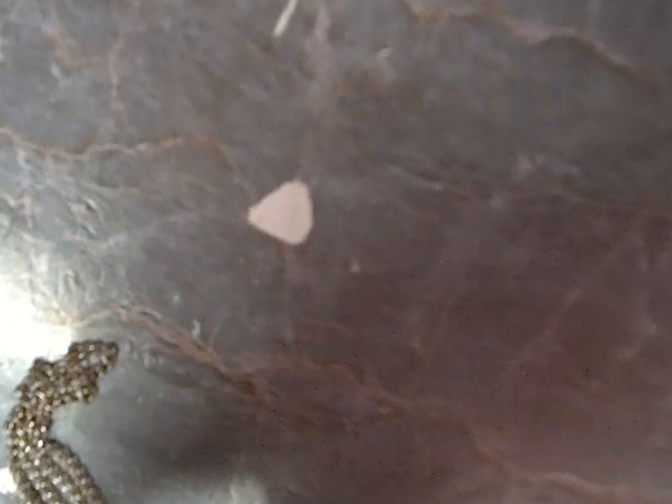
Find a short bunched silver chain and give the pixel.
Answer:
(72, 492)

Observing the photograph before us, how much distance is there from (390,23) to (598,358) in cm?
5.6

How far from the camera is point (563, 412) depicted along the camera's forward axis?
4.14 inches

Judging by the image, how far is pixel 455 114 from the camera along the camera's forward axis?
89 millimetres

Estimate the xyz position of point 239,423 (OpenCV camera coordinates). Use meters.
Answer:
(-0.016, 0.026, 0.096)

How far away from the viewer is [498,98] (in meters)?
0.089

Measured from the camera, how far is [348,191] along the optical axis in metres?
0.089

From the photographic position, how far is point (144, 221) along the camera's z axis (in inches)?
3.32

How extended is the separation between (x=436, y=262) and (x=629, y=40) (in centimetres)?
3.4

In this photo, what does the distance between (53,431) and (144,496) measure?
0.75 inches

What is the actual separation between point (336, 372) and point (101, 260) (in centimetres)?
4.0

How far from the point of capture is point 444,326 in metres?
0.097

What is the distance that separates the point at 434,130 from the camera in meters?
0.089

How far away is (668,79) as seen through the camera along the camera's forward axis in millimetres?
93

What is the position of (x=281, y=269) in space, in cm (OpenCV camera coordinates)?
(-0.9, 0.2, 9.0)

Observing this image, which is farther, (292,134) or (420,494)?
(420,494)
